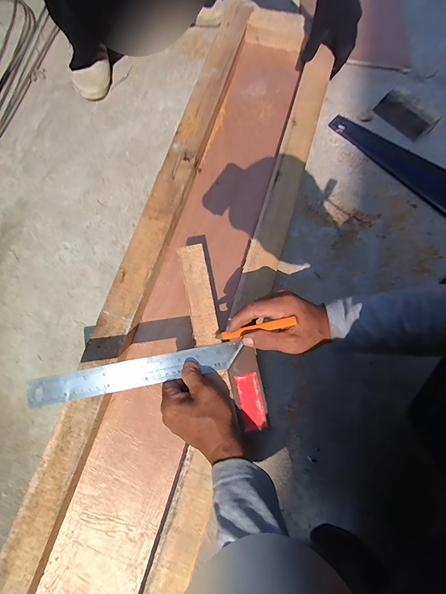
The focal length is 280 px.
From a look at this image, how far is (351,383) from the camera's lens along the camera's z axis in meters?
0.486

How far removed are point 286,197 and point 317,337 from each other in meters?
0.300

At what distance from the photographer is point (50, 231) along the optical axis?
56.3 centimetres

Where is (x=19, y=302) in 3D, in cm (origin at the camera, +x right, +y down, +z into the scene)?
(-39.7, 1.3, 51.7)

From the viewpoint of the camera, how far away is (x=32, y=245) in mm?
552

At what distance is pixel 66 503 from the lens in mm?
389

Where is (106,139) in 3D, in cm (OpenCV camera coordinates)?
(-26.8, -35.3, 64.0)

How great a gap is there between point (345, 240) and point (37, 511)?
690mm

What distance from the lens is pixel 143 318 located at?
0.502m

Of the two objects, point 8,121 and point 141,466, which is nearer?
point 141,466

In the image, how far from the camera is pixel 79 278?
534 millimetres

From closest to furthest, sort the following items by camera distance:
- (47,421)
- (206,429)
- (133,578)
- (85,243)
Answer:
1. (206,429)
2. (133,578)
3. (47,421)
4. (85,243)

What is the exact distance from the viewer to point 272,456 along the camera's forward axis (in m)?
0.451

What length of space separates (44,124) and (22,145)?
0.077 metres

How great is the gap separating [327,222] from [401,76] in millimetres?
459

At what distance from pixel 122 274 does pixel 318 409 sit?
1.347 ft

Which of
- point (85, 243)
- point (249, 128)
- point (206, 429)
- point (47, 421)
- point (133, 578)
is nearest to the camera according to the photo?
point (206, 429)

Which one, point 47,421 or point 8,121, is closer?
point 47,421

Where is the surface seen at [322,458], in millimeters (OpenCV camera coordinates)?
(160, 266, 452)

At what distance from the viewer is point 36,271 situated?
53.3 centimetres

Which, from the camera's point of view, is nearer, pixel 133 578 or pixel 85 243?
pixel 133 578

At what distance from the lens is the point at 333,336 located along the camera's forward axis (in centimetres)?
35.4

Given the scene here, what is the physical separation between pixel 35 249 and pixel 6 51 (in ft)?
2.106
